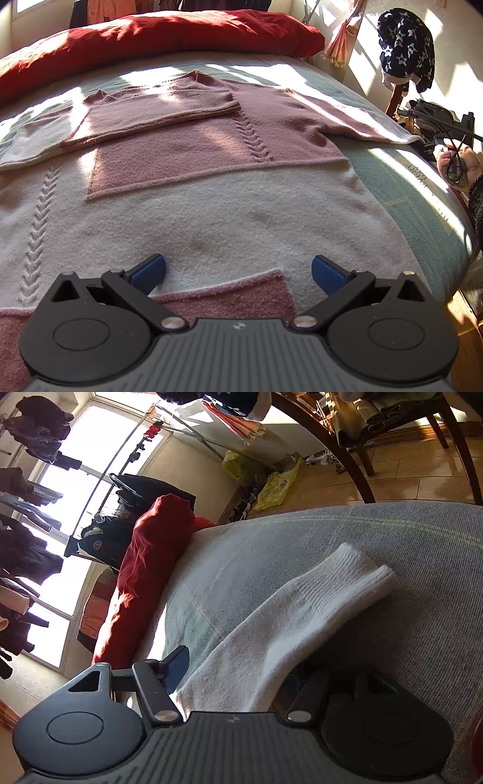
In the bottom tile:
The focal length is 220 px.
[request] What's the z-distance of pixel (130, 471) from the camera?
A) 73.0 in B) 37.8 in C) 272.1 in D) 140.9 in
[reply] A) 73.0 in
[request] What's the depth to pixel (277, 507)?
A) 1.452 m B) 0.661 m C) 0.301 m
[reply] A) 1.452 m
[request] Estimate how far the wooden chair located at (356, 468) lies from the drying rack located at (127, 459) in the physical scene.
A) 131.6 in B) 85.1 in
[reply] B) 85.1 in
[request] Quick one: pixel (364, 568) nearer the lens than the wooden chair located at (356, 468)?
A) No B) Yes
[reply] B) Yes
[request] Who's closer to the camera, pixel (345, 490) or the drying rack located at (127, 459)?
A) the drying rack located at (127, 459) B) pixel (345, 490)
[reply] B) pixel (345, 490)
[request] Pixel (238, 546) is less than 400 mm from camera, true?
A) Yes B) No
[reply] A) Yes
